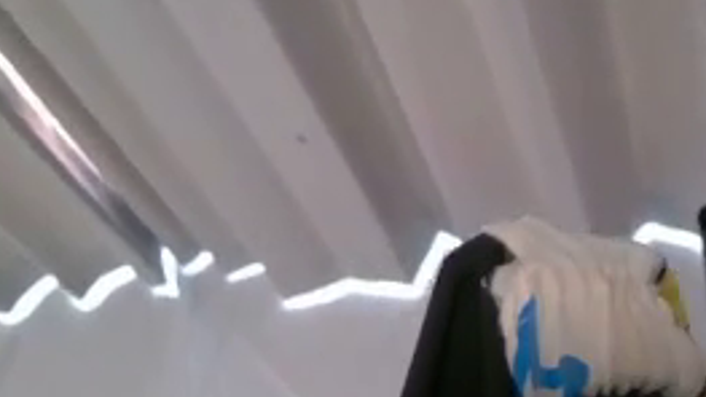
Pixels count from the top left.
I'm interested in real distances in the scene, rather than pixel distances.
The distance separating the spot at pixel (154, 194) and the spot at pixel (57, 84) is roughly 0.26 m.
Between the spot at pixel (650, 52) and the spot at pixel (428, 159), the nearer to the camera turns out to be the spot at pixel (650, 52).
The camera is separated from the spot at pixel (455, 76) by 1.37 m.
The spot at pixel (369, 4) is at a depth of 1.29 m.
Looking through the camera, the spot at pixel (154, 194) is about 1.60 m away.
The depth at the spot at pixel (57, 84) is 1.43 m.
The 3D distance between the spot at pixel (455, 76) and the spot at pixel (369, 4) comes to 0.18 m.
